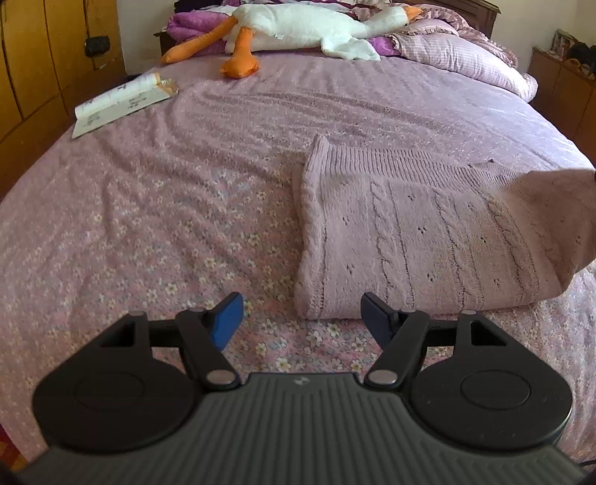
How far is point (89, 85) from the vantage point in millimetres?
1426

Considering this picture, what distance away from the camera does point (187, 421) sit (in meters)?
0.044

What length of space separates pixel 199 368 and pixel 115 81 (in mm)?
2619

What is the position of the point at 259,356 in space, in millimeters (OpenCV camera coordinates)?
(-31, 90, 182)

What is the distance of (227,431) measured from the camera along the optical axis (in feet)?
0.140

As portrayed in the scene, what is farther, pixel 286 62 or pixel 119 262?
pixel 286 62

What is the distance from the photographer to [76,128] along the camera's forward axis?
46.0 cm

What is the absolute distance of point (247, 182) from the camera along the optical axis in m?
0.318

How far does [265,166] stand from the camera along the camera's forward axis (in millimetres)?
331

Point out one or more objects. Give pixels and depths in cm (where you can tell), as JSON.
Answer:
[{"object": "bed", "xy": [148, 209], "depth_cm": 28.0}, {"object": "pillows", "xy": [466, 60], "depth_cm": 88.6}, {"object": "pale pink cable-knit sweater", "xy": [421, 231]}, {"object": "white plush goose", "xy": [309, 29], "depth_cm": 81.1}, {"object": "open booklet", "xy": [119, 100], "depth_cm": 54.9}]

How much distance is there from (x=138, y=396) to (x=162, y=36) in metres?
2.050

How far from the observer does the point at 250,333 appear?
194 mm

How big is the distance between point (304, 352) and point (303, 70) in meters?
0.742

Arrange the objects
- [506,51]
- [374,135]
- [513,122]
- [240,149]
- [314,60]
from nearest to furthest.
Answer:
[240,149] < [374,135] < [513,122] < [314,60] < [506,51]

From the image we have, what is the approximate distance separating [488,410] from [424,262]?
0.198 metres

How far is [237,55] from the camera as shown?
64.9cm

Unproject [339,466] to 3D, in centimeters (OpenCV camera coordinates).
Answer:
(0.6, 4.1, 3.5)

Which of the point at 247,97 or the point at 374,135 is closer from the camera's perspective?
the point at 374,135
